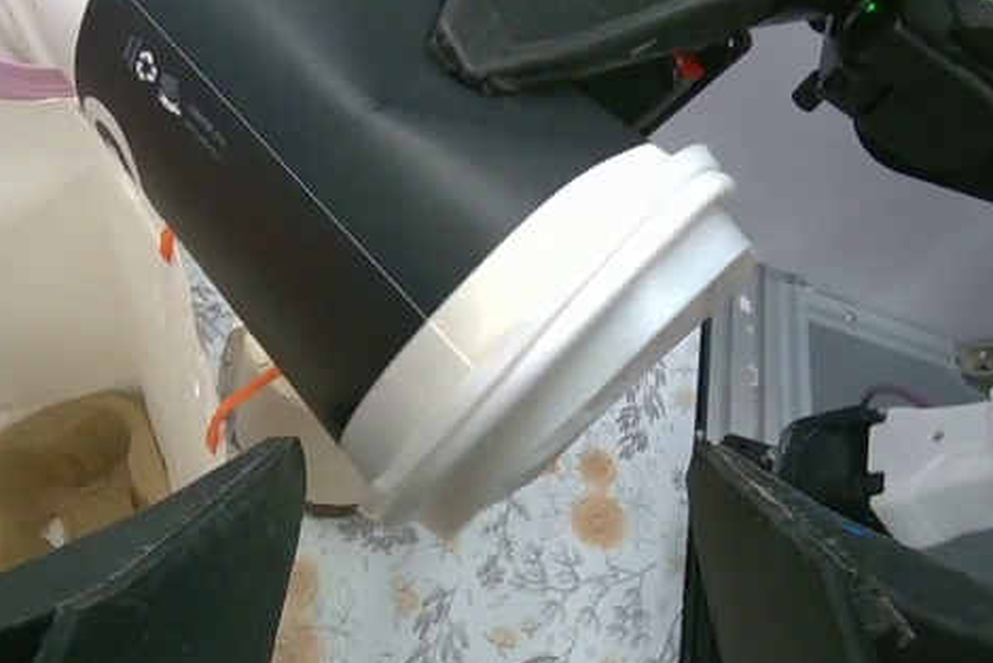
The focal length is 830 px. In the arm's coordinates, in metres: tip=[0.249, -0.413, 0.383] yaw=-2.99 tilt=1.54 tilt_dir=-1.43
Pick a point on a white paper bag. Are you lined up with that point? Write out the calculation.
White paper bag: at (9, 289)
Where the gripper would land if lowered straight down: (496, 459)
Error right in the picture ≈ -0.187 m
Error up in the picture ≈ 0.191 m
Picture right, in the arm's axes = (cos(yaw), sin(yaw)) = (cos(-2.99), sin(-2.99)) = (-0.989, -0.151)
Picture up, in the arm's axes = (-sin(yaw), cos(yaw)) = (0.151, -0.989)
Move = error right × picture right + error up × picture up = -0.187 × (-0.989, -0.151) + 0.191 × (0.151, -0.989) = (0.214, -0.161) m
Target = tip + move = (0.249, -0.413) + (0.214, -0.161) = (0.463, -0.574) m
Length of the move = √(0.214² + (-0.161)²) = 0.268 m
Lined up (within 0.02 m)? 0.268 ≥ 0.02, so no
